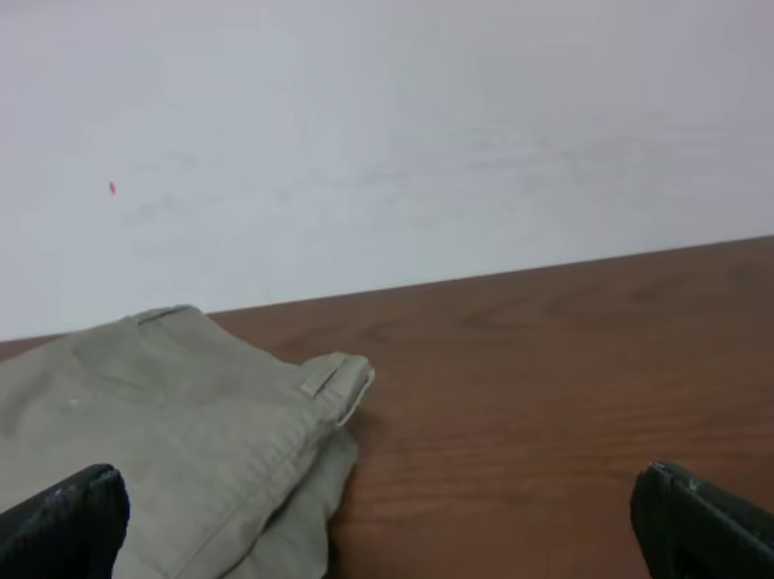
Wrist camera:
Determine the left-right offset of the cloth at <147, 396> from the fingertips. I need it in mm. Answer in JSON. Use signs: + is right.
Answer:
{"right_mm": -138}
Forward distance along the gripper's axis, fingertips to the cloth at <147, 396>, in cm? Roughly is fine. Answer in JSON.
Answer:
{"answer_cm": 19}
